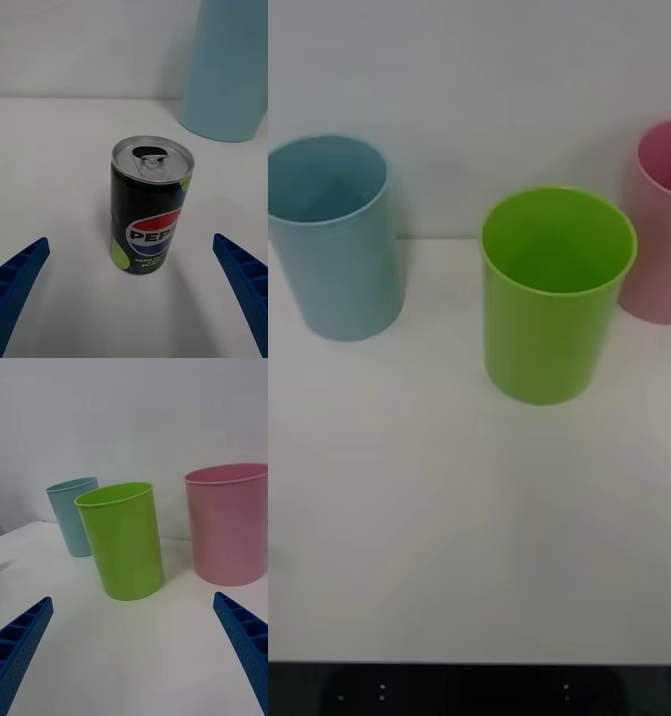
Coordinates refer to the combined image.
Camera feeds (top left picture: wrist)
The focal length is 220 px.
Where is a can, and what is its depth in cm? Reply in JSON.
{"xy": [150, 209], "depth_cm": 12.8}
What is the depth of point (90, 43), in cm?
43.8
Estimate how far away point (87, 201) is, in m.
0.235
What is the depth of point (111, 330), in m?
0.140
